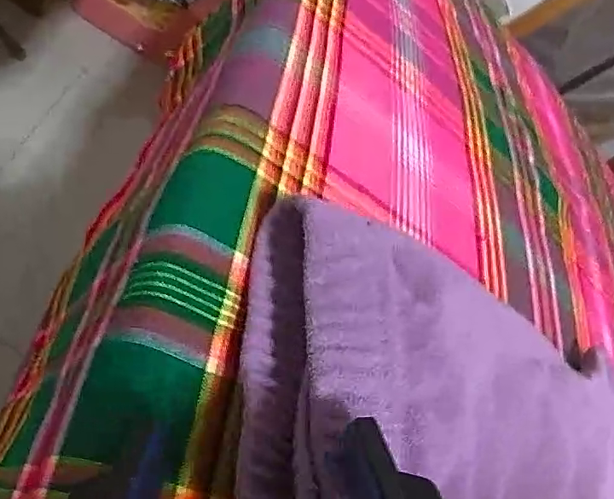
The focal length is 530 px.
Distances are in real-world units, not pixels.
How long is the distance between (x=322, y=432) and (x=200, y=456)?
0.036 m

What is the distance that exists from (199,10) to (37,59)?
0.359m

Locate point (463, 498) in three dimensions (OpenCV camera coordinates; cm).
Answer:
(5.9, 8.9, 17.0)

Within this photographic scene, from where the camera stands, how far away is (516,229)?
1.128 ft

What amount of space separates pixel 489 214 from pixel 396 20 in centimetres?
15.4

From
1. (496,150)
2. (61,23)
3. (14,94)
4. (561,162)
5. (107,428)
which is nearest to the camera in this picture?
(107,428)

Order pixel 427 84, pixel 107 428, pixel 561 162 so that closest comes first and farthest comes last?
pixel 107 428 < pixel 427 84 < pixel 561 162

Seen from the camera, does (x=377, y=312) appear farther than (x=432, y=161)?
No

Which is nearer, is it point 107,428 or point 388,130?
point 107,428

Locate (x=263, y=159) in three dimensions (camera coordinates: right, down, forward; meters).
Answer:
(-0.016, -0.034, 0.198)

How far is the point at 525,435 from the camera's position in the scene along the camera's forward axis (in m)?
0.218

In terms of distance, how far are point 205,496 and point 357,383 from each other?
52mm

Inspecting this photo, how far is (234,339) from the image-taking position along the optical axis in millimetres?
158

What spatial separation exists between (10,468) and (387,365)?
0.131m

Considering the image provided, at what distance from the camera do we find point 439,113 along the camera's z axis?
0.330 m

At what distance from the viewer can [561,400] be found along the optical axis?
25.0cm

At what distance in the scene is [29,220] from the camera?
82.1 cm

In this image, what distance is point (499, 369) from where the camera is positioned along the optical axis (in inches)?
8.33

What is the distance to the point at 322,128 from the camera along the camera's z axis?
0.233m

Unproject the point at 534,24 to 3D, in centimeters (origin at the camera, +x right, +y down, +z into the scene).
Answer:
(66.9, -66.3, 133.6)

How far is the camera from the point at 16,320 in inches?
29.18

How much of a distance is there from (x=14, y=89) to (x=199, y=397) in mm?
995
